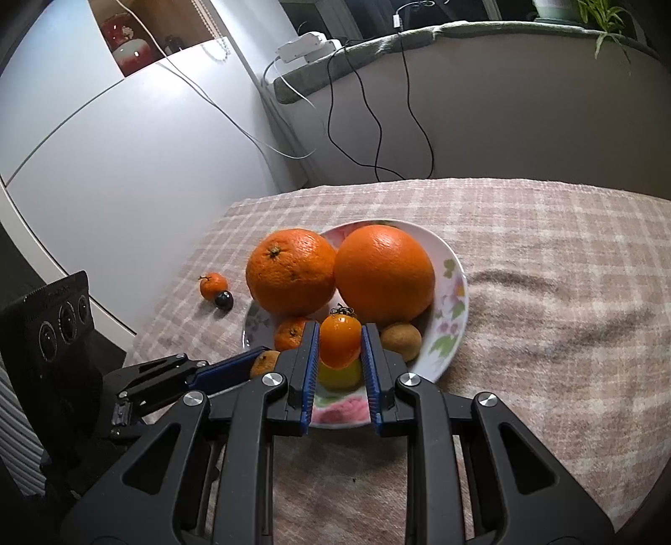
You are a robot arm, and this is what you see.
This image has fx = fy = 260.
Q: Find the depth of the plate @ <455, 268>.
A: I'd estimate 6.4 in.
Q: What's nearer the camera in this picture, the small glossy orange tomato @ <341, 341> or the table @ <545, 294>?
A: The nearer one is the small glossy orange tomato.
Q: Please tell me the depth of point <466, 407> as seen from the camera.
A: About 2.6 in.
